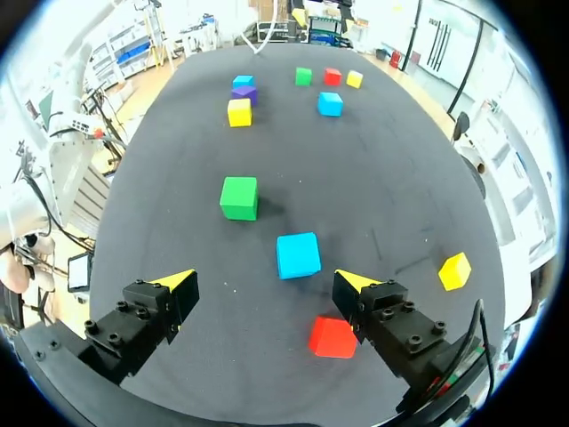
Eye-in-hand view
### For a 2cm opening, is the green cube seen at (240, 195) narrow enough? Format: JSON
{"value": false}

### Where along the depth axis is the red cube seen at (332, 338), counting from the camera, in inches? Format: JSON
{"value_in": 4.1}

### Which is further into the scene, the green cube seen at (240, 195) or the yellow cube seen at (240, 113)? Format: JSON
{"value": "yellow cube"}

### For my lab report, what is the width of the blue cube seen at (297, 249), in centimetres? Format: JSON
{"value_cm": 3.1}

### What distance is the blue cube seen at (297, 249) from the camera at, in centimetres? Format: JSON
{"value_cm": 13.7}

